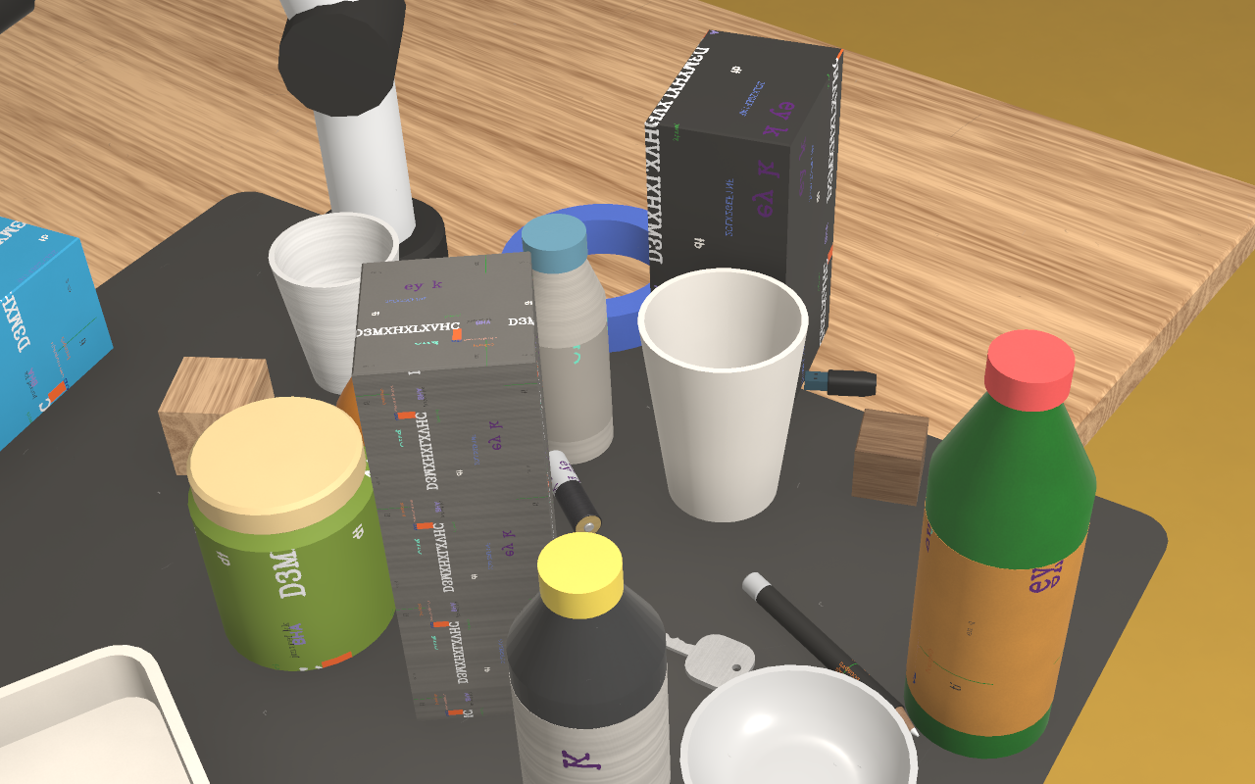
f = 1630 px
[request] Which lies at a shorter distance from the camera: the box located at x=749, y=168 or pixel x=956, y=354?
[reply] the box located at x=749, y=168
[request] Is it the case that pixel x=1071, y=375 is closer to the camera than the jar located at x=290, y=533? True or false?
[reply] true
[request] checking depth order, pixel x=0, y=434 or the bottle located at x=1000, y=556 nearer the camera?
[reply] the bottle located at x=1000, y=556
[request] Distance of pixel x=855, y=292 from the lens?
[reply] around 36.2 inches
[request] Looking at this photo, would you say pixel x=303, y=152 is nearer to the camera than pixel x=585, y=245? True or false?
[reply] false
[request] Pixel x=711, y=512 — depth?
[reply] around 30.6 inches
